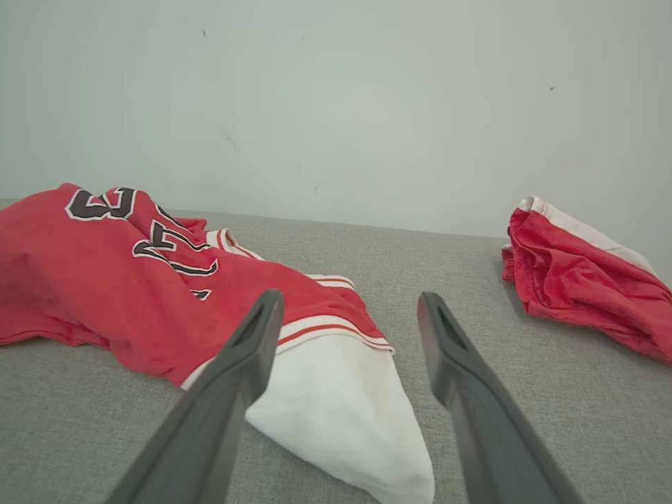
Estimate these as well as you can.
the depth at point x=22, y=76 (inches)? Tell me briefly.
Point x=22, y=76 has a depth from the camera of 24.7 in.
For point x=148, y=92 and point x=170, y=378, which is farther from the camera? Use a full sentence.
In terms of distance to the camera, between point x=148, y=92 and point x=170, y=378 the larger belongs to point x=148, y=92.
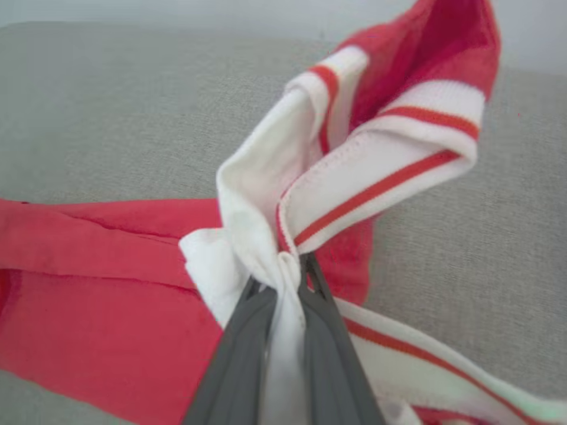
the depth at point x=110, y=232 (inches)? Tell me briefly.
Point x=110, y=232 has a depth from the camera of 7.9 in.
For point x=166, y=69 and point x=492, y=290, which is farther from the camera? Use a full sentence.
In terms of distance to the camera, between point x=166, y=69 and point x=492, y=290 the larger belongs to point x=166, y=69.
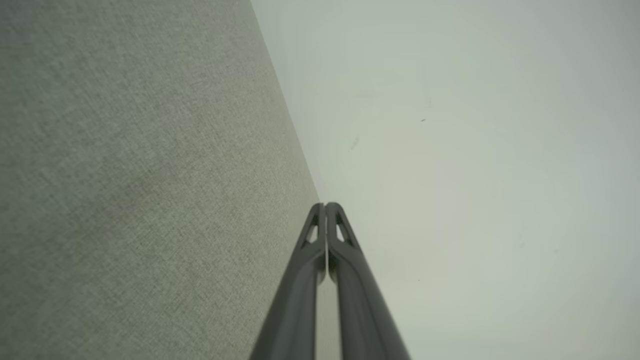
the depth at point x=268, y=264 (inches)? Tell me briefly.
Point x=268, y=264 has a depth from the camera of 8.8 in.
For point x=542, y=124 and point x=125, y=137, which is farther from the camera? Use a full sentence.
In terms of distance to the camera, between point x=542, y=124 and point x=125, y=137 the larger belongs to point x=542, y=124.
